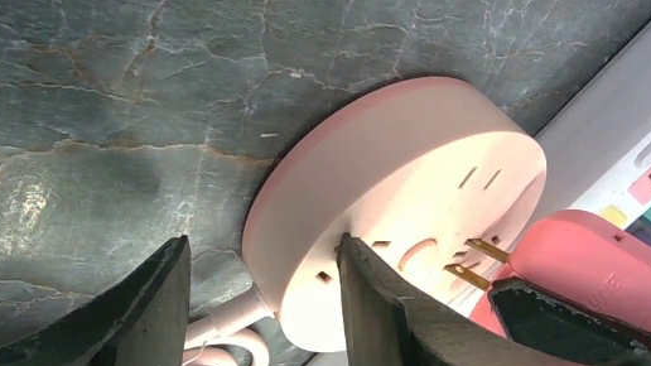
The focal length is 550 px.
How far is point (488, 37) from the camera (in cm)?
16.6
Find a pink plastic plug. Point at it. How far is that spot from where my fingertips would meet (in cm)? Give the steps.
Where the fingertips would meet: pixel (265, 250), depth ≈ 14.9 cm
Pink plastic plug: pixel (577, 256), depth ≈ 16.2 cm
Forward = object depth - fingertip depth = 16.2 - 14.9 = 1.3 cm
Right of the fingertips ≈ 9.3 cm
Down from the fingertips ≈ 0.4 cm
Distance = √(forward² + right² + down²) = √(1.3² + 9.3² + 0.4²) = 9.4 cm
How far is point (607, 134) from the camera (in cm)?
19.7
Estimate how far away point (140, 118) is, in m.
0.129
